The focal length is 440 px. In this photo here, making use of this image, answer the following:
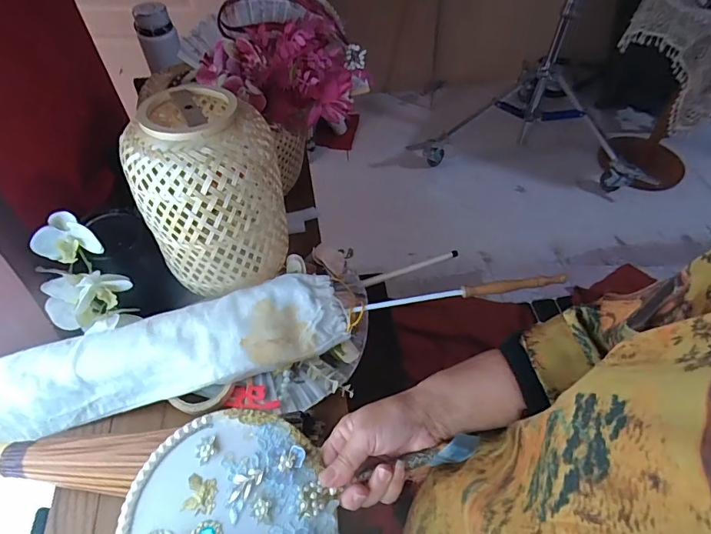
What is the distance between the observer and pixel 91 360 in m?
0.60

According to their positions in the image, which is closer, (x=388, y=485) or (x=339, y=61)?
(x=388, y=485)

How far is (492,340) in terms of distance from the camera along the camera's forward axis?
160.2cm

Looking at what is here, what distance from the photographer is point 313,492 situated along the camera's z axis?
406mm

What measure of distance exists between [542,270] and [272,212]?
1.55m

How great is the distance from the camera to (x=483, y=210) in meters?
2.31

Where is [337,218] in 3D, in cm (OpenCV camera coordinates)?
(-9.8, -25.6, 234.8)

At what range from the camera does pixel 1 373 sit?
594mm

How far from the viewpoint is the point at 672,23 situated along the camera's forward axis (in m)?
1.61

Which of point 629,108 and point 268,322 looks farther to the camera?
point 629,108

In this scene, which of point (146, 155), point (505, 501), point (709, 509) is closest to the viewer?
point (709, 509)

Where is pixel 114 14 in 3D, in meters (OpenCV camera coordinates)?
(-0.822, -0.860, 1.500)

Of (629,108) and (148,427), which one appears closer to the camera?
(148,427)

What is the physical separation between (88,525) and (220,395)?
0.22 metres

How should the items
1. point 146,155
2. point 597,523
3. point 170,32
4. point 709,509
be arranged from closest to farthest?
point 709,509, point 597,523, point 146,155, point 170,32

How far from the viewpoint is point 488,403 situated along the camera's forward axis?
0.42m

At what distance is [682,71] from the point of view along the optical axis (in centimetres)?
166.8

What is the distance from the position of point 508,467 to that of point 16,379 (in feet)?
2.05

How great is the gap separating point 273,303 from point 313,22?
0.47 metres

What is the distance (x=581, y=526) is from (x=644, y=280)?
1.94 m

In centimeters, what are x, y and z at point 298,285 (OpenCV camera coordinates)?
(-8.2, 2.6, 63.5)

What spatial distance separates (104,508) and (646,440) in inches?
24.49

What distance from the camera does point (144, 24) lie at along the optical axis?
0.90 metres
